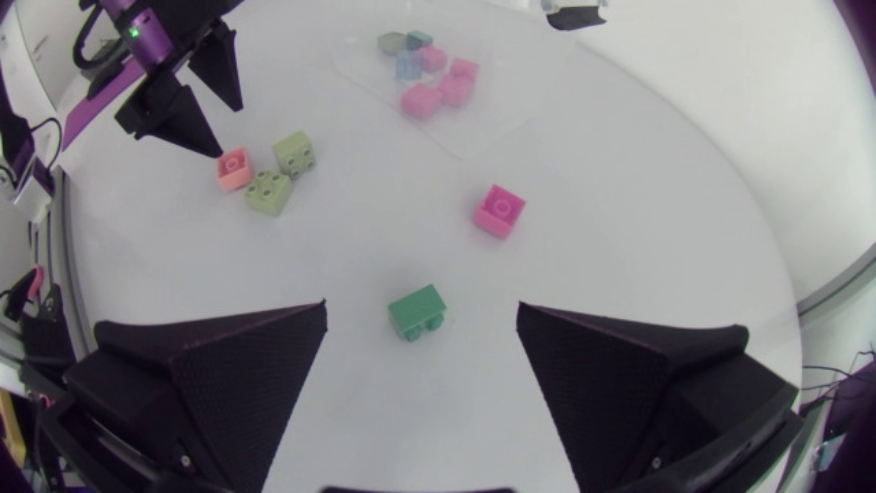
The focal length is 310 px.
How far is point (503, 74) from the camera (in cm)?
22.3
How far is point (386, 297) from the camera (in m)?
0.218
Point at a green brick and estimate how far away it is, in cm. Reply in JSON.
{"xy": [419, 314], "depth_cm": 18.3}
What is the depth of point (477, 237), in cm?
25.0
